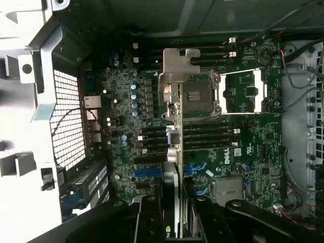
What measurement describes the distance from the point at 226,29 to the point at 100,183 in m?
0.285

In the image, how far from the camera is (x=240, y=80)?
0.313 meters

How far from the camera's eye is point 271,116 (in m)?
0.320

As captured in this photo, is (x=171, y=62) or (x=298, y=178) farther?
(x=298, y=178)

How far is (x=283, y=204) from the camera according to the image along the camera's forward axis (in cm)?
33.5

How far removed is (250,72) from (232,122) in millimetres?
83

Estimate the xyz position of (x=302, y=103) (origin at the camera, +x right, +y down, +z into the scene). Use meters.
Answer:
(0.240, -0.035, 0.334)

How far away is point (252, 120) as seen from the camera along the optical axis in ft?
1.049

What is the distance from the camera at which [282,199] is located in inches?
13.08

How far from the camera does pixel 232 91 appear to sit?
1.032 ft

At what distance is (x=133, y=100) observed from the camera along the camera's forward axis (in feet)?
1.022

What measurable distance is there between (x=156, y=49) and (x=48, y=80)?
0.175m

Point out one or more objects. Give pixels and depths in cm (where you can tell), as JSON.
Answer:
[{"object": "green motherboard", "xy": [253, 146], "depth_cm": 32.4}, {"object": "thin dark gpu card", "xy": [176, 127]}]

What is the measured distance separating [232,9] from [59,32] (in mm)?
189

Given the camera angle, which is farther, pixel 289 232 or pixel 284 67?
pixel 284 67

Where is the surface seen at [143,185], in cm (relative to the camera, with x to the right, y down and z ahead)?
(-3.0, 9.9, 32.1)

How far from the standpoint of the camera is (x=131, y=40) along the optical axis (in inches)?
11.92

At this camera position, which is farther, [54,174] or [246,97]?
[246,97]
